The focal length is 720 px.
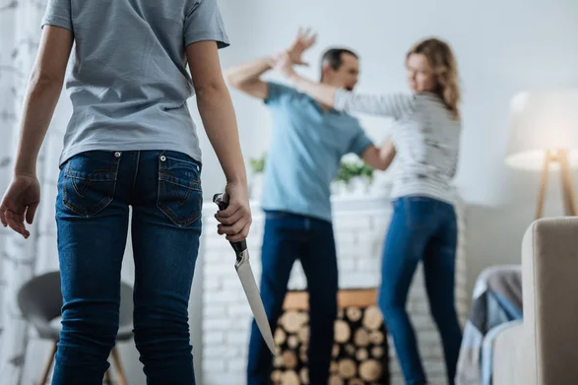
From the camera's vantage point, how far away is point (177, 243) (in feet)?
3.29

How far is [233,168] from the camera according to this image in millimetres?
1079

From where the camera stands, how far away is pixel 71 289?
0.96 metres

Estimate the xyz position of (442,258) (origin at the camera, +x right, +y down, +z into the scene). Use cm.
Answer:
(54, 23, 255)

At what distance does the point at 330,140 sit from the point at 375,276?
1.13m

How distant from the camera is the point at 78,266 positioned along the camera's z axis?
96cm

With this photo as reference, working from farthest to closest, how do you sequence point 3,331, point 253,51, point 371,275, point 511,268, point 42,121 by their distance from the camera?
point 253,51, point 371,275, point 3,331, point 511,268, point 42,121

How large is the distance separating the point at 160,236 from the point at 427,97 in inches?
70.8

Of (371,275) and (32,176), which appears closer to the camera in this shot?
(32,176)

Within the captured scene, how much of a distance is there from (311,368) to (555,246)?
4.34 feet

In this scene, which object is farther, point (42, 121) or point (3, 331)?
point (3, 331)

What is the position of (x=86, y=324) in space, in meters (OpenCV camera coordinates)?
(-0.27, 0.17, 0.95)

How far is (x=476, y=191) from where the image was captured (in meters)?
3.90

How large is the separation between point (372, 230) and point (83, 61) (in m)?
2.70

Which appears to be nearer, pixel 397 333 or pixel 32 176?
pixel 32 176

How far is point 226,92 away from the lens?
1.11 meters

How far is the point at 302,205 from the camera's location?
2.46 metres

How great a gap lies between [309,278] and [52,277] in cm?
109

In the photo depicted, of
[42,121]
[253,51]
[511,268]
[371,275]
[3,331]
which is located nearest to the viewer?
[42,121]

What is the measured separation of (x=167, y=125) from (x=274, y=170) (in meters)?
1.57

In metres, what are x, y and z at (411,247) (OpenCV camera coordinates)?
(0.42, 0.19, 2.47)

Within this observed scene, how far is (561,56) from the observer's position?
390 cm

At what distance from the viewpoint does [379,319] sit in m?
3.52
